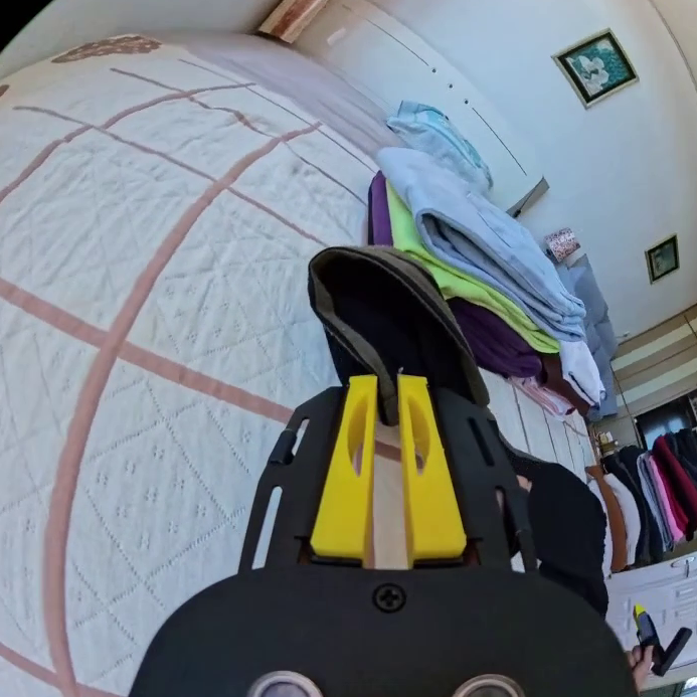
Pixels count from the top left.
How far into the scene is the point at 535,349, counting from the camera? [inches] 21.7 in
From where this photo was taken, how far away is the point at 513,187? [inches] 81.9 in
What distance is the point at 602,186 from the camera at? [inches] 69.9 in
Find the distance between the point at 625,477 and the camera. [inches] 25.7 in
Check whether the distance from the camera to the point at 167,249 exceeds 20 in. Reply YES or NO. NO
Relative to the point at 206,489, how far back does the point at 145,263 sit? [inches] 2.0 in
Checking: how far is the point at 625,477 from the point at 602,186? [inches] 108.9 in
